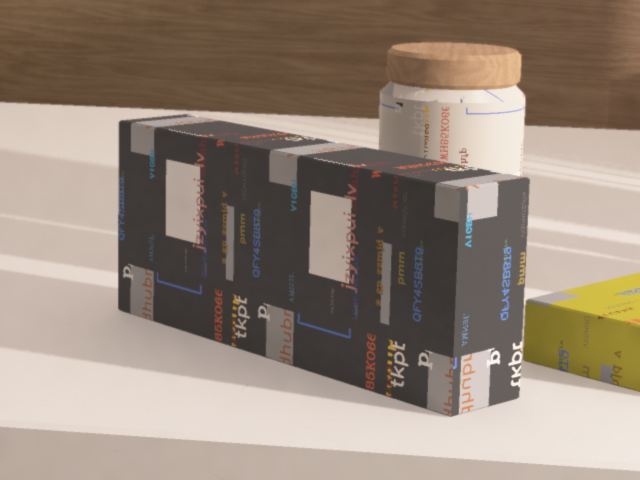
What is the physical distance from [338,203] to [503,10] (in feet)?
9.551

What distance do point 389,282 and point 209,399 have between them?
81 millimetres

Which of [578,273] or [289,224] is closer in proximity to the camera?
[289,224]

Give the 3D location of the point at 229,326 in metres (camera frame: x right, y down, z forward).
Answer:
(-0.038, 0.036, 0.758)

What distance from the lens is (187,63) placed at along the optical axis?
12.738 ft

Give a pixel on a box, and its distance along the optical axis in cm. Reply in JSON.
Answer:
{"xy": [327, 257], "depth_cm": 70.9}

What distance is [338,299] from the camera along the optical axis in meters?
0.707

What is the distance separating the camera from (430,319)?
67.1 centimetres

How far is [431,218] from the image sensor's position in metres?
0.665

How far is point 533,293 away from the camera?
86.7 centimetres

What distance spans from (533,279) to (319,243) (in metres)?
0.214

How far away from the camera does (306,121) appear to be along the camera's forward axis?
55.67 inches

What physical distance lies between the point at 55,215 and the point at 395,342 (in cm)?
38.5

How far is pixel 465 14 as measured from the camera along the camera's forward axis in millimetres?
3593

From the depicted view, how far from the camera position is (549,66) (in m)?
3.537

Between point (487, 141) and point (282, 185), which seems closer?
point (282, 185)

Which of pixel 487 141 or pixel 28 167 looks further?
pixel 28 167

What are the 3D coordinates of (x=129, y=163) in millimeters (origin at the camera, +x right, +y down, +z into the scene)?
(-83, -33, 795)
